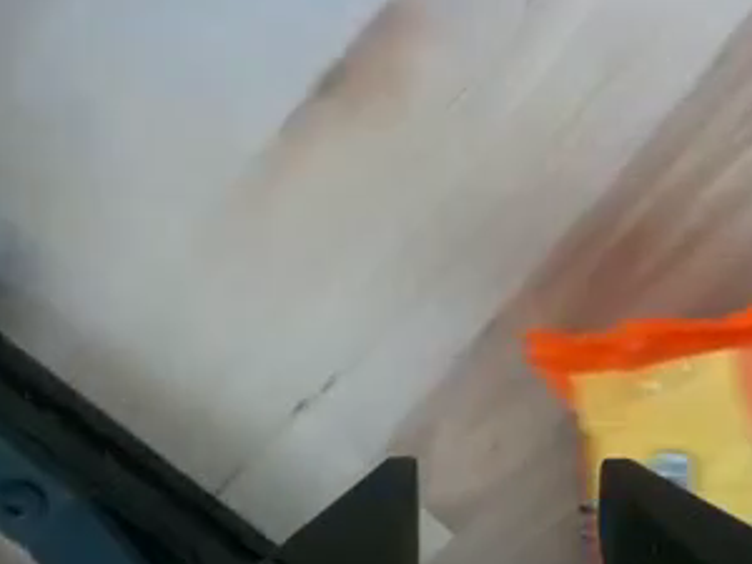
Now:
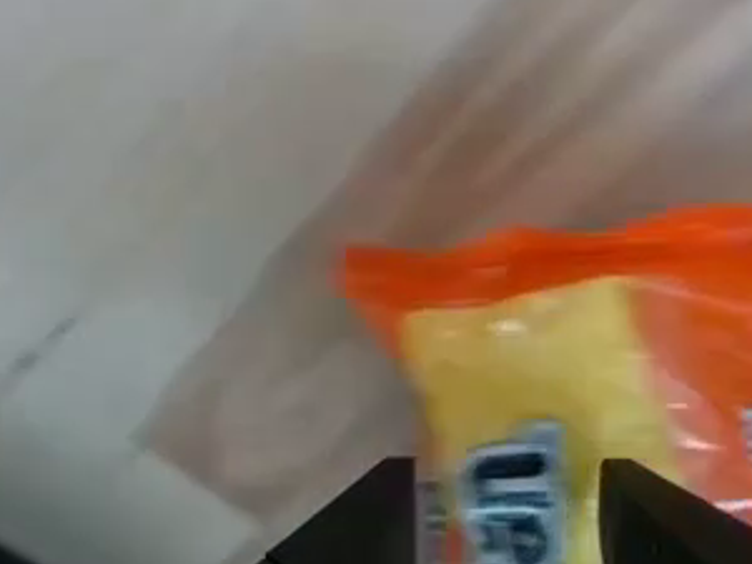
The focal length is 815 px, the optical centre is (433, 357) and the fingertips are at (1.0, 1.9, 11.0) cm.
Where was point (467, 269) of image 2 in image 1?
[615, 345]
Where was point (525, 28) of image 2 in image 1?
[653, 179]
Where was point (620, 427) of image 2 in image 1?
[734, 462]
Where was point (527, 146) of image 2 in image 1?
[657, 259]
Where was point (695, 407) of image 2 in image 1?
out of view
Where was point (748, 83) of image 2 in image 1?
out of view
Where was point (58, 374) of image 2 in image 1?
[321, 416]
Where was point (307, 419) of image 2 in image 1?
[493, 453]
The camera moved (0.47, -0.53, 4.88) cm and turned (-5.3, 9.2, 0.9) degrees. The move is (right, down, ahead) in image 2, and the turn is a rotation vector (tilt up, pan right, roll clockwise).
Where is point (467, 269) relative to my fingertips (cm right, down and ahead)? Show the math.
In image 1: (615, 345)
Lens distortion: small
Without the rotation = (615, 345) rotated by (5.3, -9.2, -0.9) degrees = (481, 268)
Disparity in x = 481 - 467 = 14 px
Pixels from centre = 481 - 433 = 48 px
Depth = (focal length * move right - pixels from centre * move ahead) / disparity = (815 * 0.47 - 48 * 4.88) / 14 = (383.05 - 234.24) / 14 = 148.81 / 14 = 10.6 cm
Right of the camera = (x - centre x) * depth / focal length = (467 - 433) * 10.6 / 815 = 0.4 cm
Down from the camera = (y - centre y) * depth / focal length = (269 - 357) * 10.6 / 815 = -1.1 cm
From the fingertips = (right, down, depth) - fingertips = (0.4, -1.1, 10.6) - (1.0, 1.9, 11.0) = (-0.6, -3.0, -0.4) cm
Is that point where the fingertips would close? no
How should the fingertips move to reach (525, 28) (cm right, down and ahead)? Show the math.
In image 1: (653, 179)
Lens distortion: small
Without the rotation = (653, 179) rotated by (5.3, -9.2, -0.9) degrees = (518, 102)
Disparity in y = 102 - 28 = 74 px
Pixels from centre = 102 - 357 = -255 px
Depth = (focal length * move down - pixels from centre * move ahead) / disparity = (815 * (-0.53) - (-255) * 4.88) / 74 = (-431.95 - (-1244.4)) / 74 = 812.45 / 74 = 11.0 cm
Right of the camera = (x - centre x) * depth / focal length = (525 - 433) * 11.0 / 815 = 1.2 cm
Down from the camera = (y - centre y) * depth / focal length = (28 - 357) * 11.0 / 815 = -4.4 cm
From the fingertips = (right, down, depth) - fingertips = (1.2, -4.4, 11.0) - (1.0, 1.9, 11.0) = (0.2, -6.3, 0.0) cm
Is that point where the fingertips would close? no
